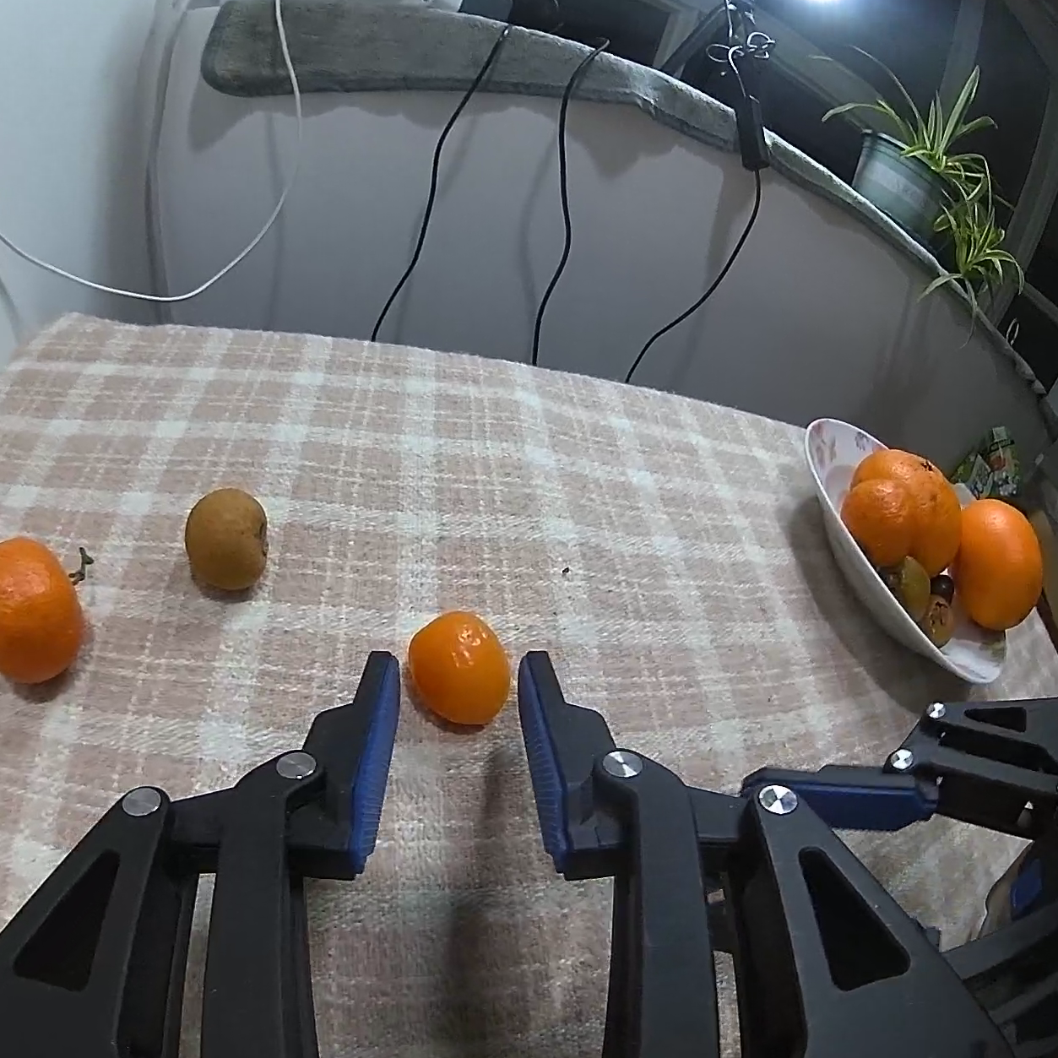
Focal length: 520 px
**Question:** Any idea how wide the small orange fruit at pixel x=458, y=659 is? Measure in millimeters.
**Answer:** Approximately 24 millimeters.

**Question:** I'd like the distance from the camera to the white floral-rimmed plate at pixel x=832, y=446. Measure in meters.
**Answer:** The camera is 0.237 meters from the white floral-rimmed plate at pixel x=832, y=446.

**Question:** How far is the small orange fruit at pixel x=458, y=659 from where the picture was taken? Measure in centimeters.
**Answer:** Roughly 12.1 centimeters from the viewpoint.

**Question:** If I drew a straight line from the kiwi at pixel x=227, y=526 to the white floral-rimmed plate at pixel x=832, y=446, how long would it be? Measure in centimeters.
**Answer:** ~29.8 centimeters

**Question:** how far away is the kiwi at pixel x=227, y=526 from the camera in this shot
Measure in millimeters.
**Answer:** 126 millimeters from the camera.

